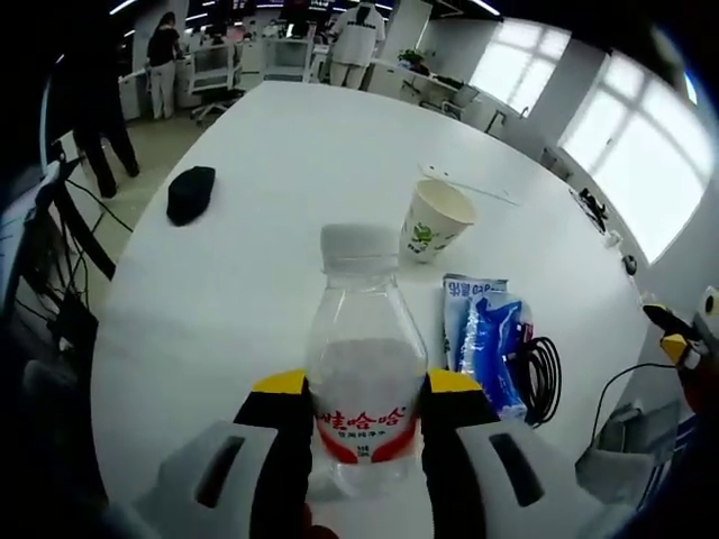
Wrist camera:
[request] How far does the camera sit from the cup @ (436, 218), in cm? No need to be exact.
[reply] Somewhere near 22 cm.
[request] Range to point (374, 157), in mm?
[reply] Around 402 mm.
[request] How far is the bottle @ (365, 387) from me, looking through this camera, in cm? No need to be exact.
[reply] Estimated at 8 cm.
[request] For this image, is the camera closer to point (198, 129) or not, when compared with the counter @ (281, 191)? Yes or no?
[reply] No
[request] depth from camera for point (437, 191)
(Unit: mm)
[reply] Depth: 244 mm.
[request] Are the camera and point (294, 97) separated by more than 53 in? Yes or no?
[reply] No
